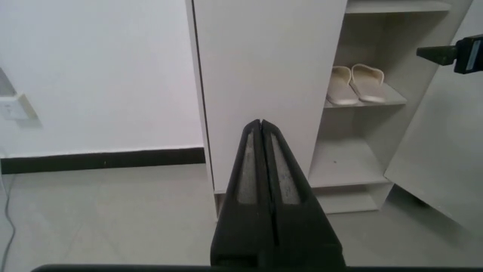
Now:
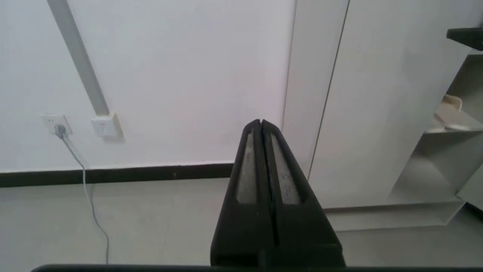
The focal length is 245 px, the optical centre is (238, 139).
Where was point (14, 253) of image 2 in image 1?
out of view
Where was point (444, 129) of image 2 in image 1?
[359, 102]
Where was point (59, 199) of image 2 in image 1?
out of view
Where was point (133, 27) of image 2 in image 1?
out of view
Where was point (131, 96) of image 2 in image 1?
[36, 76]
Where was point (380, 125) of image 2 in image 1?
[270, 90]
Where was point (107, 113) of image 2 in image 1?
[13, 94]
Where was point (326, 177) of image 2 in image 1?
[228, 154]
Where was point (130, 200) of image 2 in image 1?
[51, 190]
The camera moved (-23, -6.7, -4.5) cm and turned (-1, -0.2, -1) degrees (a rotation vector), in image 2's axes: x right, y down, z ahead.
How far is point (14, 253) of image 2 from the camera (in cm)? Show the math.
Match in image 1: out of view, so can't triangulate
Depth ≈ 68.9 cm
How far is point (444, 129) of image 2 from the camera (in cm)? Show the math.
Match in image 1: (359, 102)
Lens distortion: too large to triangulate
Depth ≈ 59.0 cm
